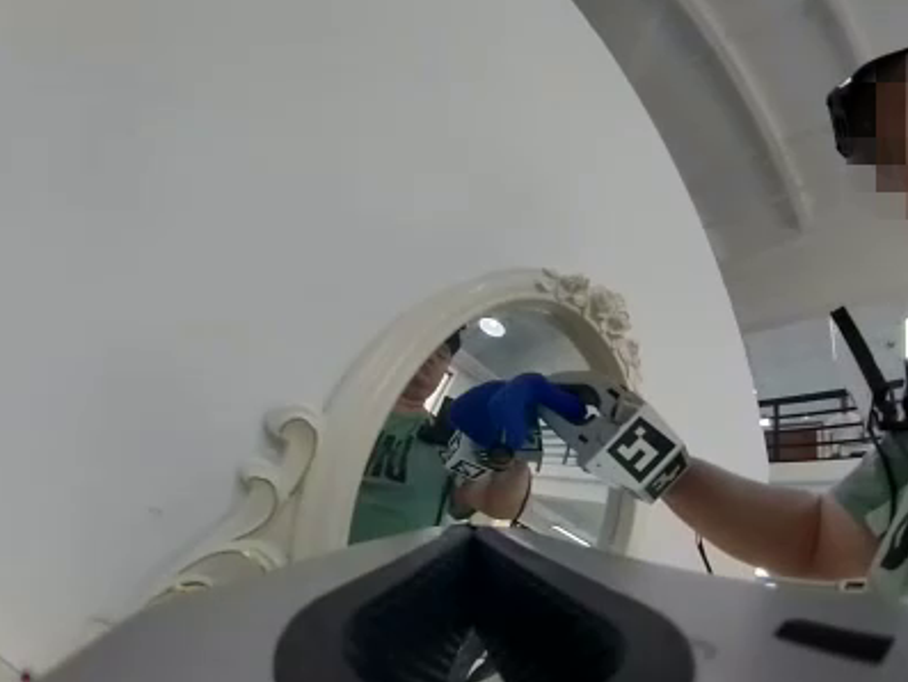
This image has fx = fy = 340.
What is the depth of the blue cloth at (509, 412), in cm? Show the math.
True span ≈ 12.9 cm
Edges: (466, 432), (562, 389)
Span in the image = √((562 - 466)² + (432 - 389)²) = 105 px
Depth = focal length × true span / span in the image = 340 × 12.9 / 105 = 41.8 cm
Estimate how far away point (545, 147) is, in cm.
65.4
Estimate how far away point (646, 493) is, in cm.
30.5
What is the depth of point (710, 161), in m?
3.58
